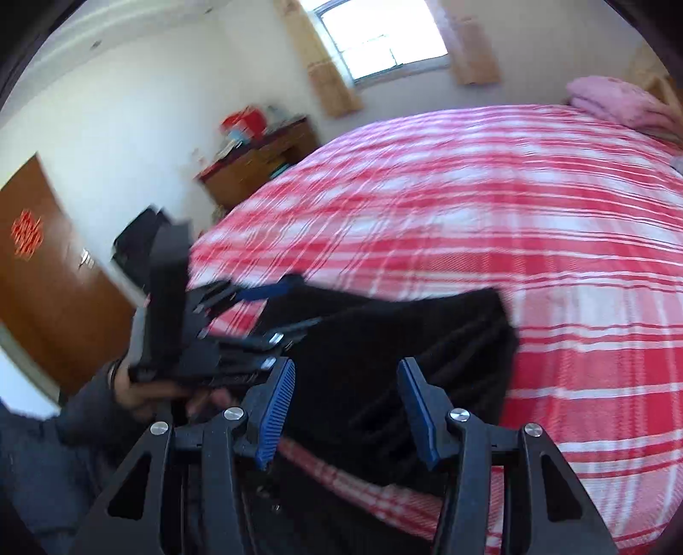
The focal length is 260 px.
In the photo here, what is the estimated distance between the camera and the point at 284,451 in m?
0.222

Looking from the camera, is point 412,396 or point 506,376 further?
point 506,376

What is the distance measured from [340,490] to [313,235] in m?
0.403

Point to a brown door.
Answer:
(47, 290)

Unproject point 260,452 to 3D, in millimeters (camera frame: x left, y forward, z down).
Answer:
(26, 67, 49)

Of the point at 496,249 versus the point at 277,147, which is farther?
the point at 277,147

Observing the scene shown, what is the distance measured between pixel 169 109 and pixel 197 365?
2.740m

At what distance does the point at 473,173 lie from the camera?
1.389 feet

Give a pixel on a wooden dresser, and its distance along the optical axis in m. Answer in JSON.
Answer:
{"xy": [260, 162], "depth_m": 1.931}

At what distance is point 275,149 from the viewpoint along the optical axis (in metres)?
2.055

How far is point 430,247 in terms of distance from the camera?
31.6 cm

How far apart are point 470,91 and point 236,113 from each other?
2126 millimetres

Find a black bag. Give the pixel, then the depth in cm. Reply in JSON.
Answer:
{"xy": [135, 239], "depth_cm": 159.0}

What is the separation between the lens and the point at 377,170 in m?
0.613

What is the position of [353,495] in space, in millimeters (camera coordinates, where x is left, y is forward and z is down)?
(-8, 164, 161)

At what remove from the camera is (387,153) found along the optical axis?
2.318 ft

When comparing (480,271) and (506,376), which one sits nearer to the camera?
(506,376)

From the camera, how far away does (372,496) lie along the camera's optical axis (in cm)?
15.6

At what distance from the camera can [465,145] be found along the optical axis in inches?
21.64

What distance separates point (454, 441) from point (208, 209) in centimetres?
258.9
